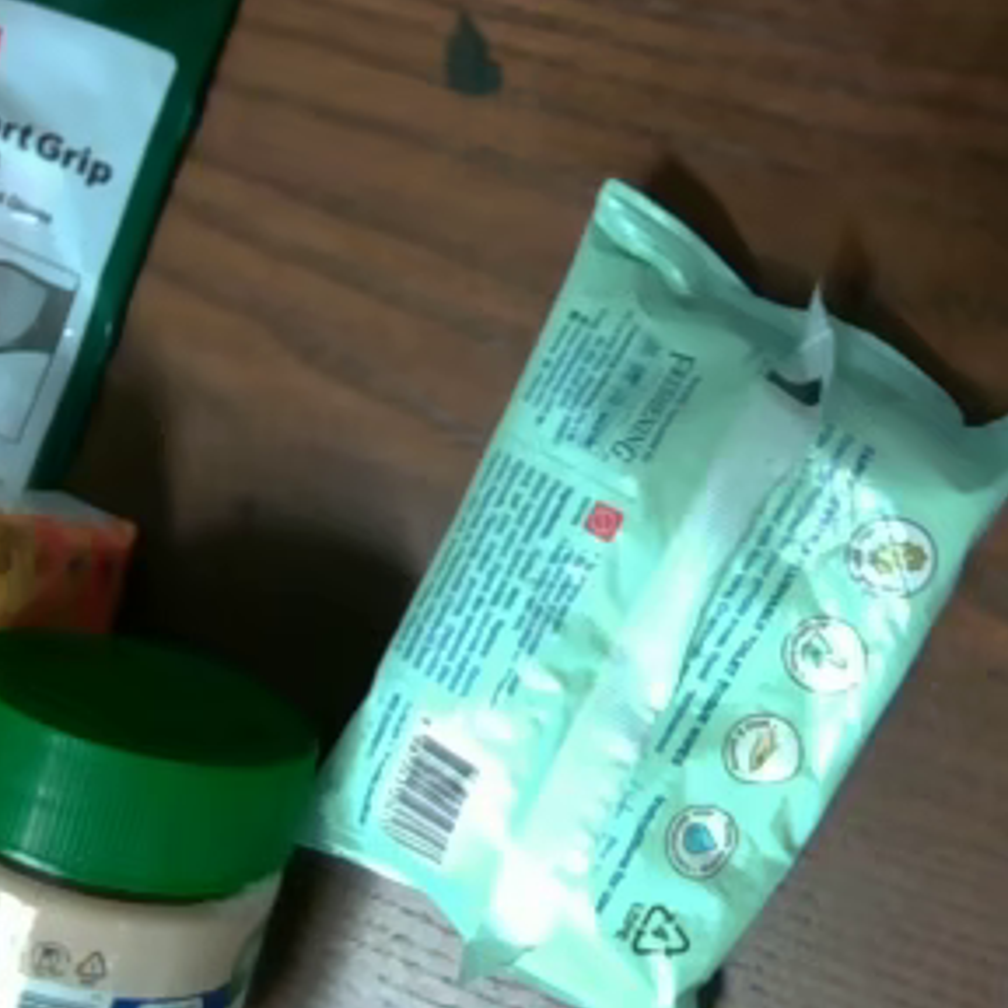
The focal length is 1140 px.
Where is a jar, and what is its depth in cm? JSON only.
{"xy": [103, 827], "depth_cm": 17.5}
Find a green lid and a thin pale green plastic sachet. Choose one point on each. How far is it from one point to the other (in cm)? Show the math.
Green lid: pixel (120, 761), depth ≈ 17.4 cm
Thin pale green plastic sachet: pixel (733, 498), depth ≈ 17.7 cm
Offset across the image ≈ 10.3 cm
Depth offset = 17.7 - 17.4 = 0.3 cm
Straight-line distance = √(offset across the image² + depth offset²) = √(10.3² + 0.3²) = 10.3 cm
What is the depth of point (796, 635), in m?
0.180
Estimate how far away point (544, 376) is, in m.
0.189
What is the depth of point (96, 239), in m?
0.233
